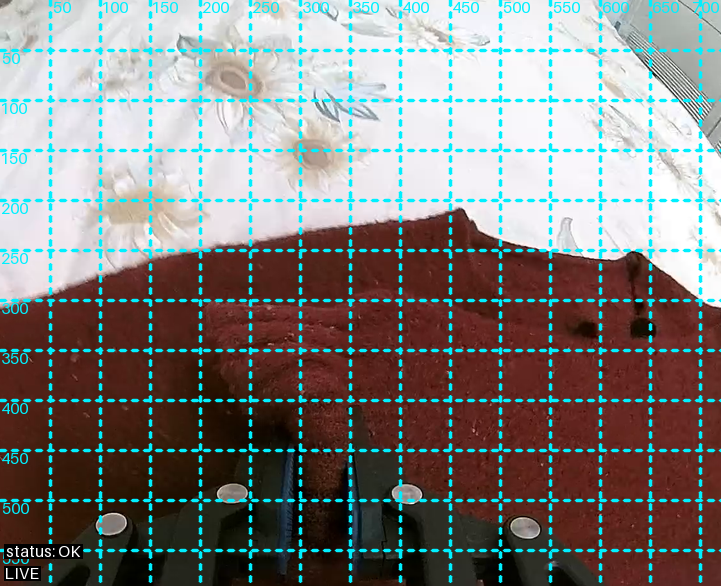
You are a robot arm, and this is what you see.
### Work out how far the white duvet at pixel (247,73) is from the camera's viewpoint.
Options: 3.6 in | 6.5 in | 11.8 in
11.8 in

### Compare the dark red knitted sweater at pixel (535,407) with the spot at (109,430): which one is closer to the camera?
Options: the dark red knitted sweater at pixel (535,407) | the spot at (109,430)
the spot at (109,430)

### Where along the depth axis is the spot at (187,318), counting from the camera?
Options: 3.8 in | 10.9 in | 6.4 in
6.4 in

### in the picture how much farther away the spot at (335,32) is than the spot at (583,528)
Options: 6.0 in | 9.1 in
9.1 in

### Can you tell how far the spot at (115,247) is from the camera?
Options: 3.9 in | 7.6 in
7.6 in

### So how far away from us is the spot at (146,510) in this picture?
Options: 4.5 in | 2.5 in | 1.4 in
4.5 in

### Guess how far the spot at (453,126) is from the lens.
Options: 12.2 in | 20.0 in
12.2 in

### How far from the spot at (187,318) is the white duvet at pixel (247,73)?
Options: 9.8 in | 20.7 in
9.8 in

